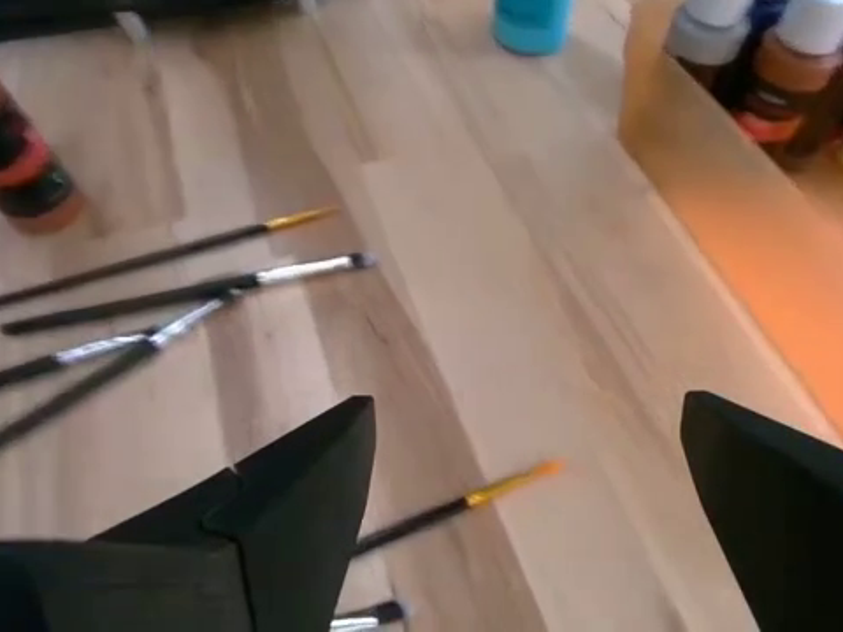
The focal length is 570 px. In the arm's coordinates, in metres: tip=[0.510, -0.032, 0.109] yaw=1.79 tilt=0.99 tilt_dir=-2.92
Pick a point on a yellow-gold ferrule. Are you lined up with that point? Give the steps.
Yellow-gold ferrule: pixel (483, 494)
Going straight down, the gripper lands at: (518, 554)
Gap right in the image ≈ -0.012 m
Gap up in the image ≈ 0.021 m
Image right, in the arm's axes = (cos(yaw), sin(yaw)) = (cos(1.79), sin(1.79)) = (-0.217, 0.976)
Image up, in the arm's axes = (-sin(yaw), cos(yaw)) = (-0.976, -0.217)
Move = gap right × image right + gap up × image up = -0.012 × (-0.217, 0.976) + 0.021 × (-0.976, -0.217) = (-0.018, -0.016) m
Target = tip + move = (0.510, -0.032) + (-0.018, -0.016) = (0.492, -0.048) m
Distance to move = √((-0.018)² + (-0.016)²) = 0.024 m
Lined up (within 0.02 m)? 0.024 ≥ 0.02, so no
